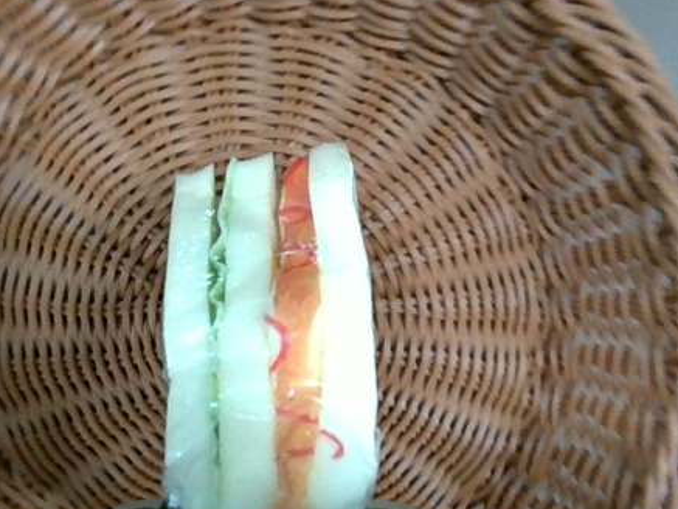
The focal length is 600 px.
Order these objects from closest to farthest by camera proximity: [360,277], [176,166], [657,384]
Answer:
[360,277] < [657,384] < [176,166]

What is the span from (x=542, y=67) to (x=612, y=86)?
2.2 centimetres

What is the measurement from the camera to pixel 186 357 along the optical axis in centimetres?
14.7

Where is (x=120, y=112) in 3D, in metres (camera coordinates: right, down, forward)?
(-0.077, -0.050, 0.212)

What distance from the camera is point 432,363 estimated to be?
0.220 metres

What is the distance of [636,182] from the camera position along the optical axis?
0.188 meters

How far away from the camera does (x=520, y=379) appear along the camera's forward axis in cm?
22.4

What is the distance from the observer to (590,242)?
0.208m

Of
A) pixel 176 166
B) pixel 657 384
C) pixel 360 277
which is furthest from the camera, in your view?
pixel 176 166

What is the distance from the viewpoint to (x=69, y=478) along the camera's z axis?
0.711ft

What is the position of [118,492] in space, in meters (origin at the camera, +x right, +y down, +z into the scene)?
(-0.082, 0.089, 0.217)

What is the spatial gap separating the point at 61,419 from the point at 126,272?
0.060m

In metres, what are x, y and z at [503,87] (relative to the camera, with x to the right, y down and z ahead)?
(0.055, -0.056, 0.206)

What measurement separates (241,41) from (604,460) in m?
0.191

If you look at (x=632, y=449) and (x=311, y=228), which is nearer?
(x=311, y=228)

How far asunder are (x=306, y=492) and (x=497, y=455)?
4.78 inches

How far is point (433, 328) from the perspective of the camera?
0.218m

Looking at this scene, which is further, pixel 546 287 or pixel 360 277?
pixel 546 287

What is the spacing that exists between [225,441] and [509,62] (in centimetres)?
14.6

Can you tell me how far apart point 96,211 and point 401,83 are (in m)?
0.118

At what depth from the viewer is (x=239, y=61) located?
213 millimetres

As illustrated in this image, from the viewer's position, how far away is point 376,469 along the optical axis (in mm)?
137

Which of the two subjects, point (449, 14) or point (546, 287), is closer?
point (449, 14)
